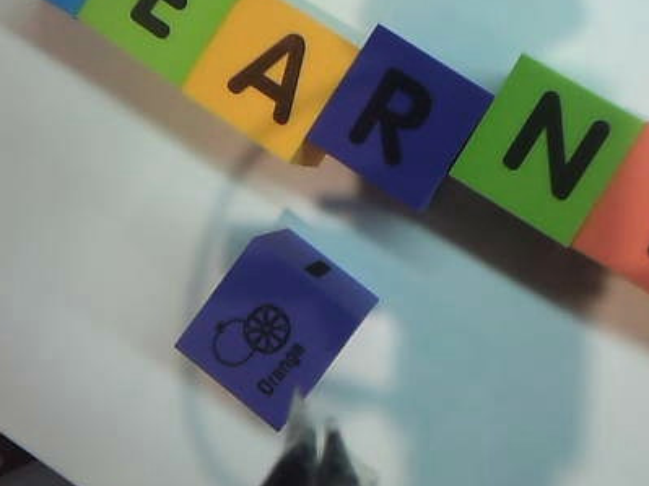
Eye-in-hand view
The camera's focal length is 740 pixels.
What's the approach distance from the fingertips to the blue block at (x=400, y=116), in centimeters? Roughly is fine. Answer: 18 centimeters
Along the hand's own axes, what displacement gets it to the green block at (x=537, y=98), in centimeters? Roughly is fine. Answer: right 6 centimeters; down 4 centimeters; forward 18 centimeters
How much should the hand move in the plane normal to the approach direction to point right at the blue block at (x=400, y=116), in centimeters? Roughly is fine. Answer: right 1 centimeter; down 5 centimeters
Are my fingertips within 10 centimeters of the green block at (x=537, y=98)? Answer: no
